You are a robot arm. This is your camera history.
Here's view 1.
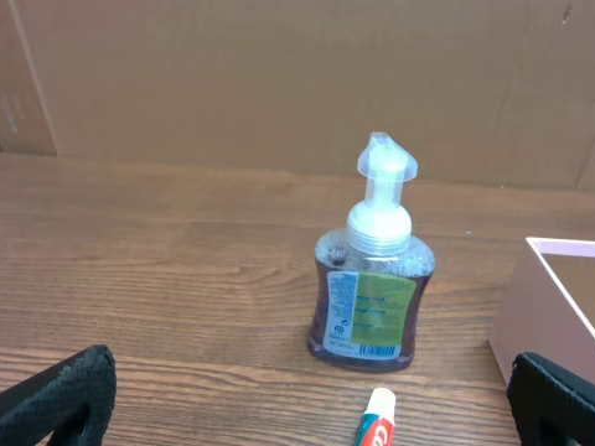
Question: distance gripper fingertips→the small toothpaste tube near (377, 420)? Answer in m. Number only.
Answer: 0.183

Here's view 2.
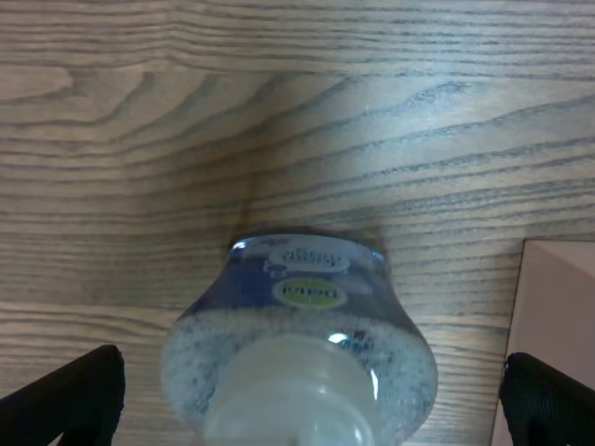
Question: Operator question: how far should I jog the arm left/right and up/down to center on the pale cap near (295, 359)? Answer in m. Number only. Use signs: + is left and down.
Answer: [0.004, -0.002]

